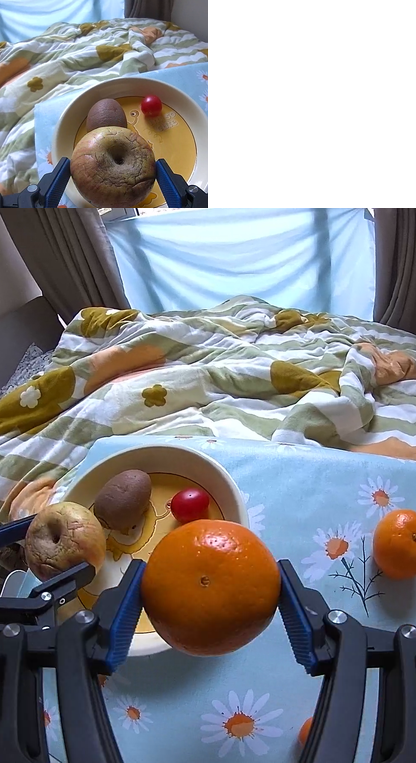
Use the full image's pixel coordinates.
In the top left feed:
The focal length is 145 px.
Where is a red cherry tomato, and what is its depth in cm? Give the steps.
Position in the image: (151, 105)
Endpoints: (151, 94), (151, 117)
Size in pixels = 117 - 94 = 23 px
True size ≈ 3.2 cm
Distance from the camera = focal length * true size / size in pixels = 145 * 3.2 / 23 = 20.2 cm
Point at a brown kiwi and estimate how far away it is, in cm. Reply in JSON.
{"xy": [106, 116], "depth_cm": 16.3}
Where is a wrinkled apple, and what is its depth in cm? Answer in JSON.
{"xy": [113, 169], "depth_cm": 9.4}
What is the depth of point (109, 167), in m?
0.094
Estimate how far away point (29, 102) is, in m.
0.482
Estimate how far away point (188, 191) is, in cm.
7.0
